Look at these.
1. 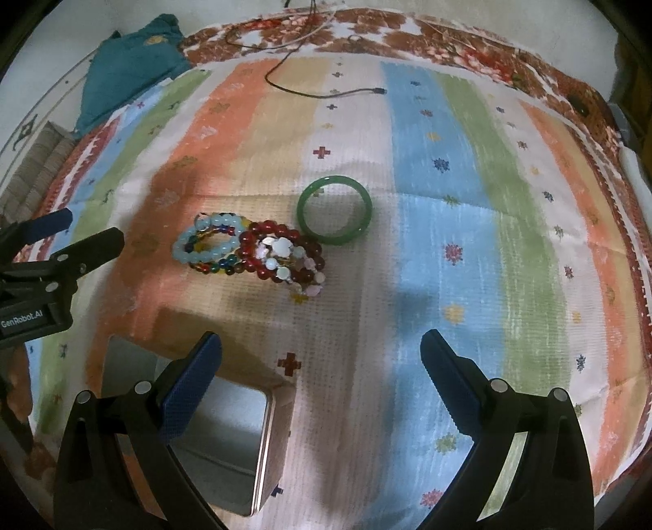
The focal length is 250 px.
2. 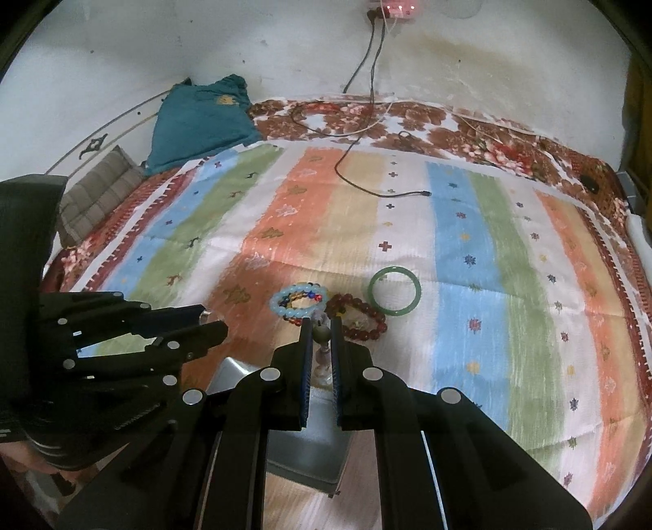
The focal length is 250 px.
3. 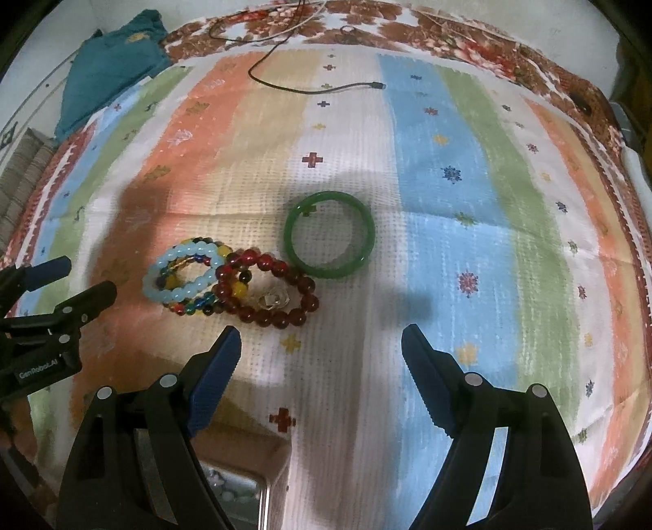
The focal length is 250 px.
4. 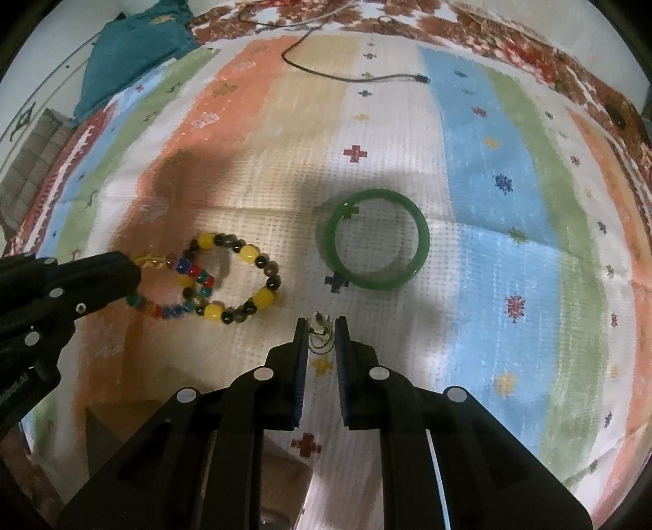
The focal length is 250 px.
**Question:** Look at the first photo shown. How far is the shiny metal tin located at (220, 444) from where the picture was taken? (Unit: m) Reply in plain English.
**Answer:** Somewhere near 0.160 metres.

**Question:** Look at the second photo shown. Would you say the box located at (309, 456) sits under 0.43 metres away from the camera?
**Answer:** yep

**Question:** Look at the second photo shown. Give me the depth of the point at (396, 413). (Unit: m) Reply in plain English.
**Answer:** Its depth is about 0.060 metres.

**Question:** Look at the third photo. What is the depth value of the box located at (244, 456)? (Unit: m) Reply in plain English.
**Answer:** That's 0.104 metres.

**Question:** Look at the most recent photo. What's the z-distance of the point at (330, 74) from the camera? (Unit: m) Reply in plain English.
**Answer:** 0.257 metres or so.

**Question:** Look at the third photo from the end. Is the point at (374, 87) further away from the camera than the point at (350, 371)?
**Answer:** yep

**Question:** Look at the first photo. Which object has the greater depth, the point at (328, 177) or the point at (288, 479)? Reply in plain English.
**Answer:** The point at (328, 177), by depth.

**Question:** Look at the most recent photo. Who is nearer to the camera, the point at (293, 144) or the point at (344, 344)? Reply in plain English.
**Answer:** The point at (344, 344), by the look of it.

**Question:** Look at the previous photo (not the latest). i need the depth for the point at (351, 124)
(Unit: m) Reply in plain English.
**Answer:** It's roughly 0.253 metres from the lens.

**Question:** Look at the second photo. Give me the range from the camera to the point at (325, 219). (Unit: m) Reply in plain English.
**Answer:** It's 0.443 metres away.

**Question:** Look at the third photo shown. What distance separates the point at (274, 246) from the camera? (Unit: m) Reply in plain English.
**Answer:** It's about 0.202 metres away.

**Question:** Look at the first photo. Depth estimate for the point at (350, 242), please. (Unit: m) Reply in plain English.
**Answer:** It's about 0.227 metres away.

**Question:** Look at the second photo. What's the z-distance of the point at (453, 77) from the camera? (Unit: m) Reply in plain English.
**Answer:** The depth is 0.619 metres.

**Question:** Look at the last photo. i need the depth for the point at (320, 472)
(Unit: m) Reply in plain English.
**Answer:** About 0.124 metres from the camera.

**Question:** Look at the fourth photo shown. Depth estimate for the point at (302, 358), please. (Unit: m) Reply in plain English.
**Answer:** Approximately 0.092 metres.

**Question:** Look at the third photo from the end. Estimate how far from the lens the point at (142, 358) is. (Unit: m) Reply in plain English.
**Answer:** Approximately 0.089 metres.

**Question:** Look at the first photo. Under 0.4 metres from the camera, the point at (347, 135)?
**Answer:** yep

